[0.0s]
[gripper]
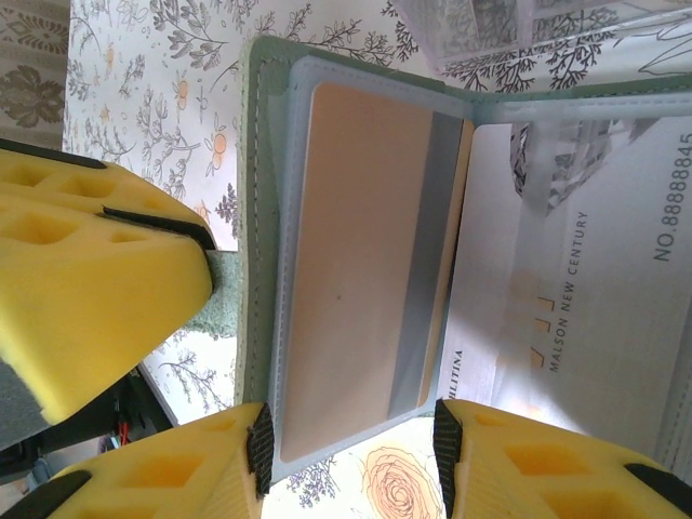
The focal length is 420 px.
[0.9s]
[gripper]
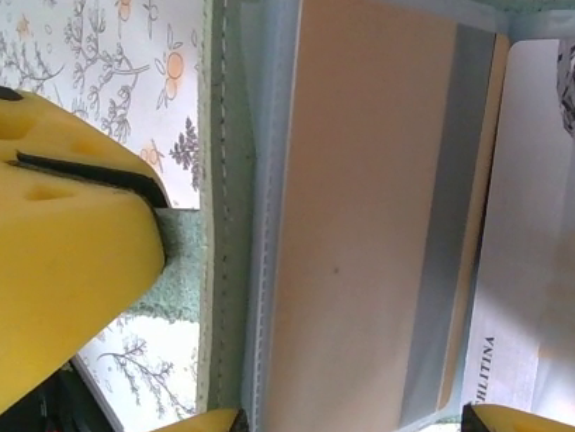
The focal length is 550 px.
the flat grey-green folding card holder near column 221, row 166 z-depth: 8.1 cm
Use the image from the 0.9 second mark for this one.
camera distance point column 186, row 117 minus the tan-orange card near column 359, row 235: 13.8 cm
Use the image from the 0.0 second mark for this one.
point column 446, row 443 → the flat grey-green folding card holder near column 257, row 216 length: 5.8 cm
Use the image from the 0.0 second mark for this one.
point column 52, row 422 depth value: 7.8 cm
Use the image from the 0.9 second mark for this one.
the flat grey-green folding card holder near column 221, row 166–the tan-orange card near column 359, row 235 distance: 3.1 cm
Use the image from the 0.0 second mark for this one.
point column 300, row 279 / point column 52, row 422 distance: 5.4 cm
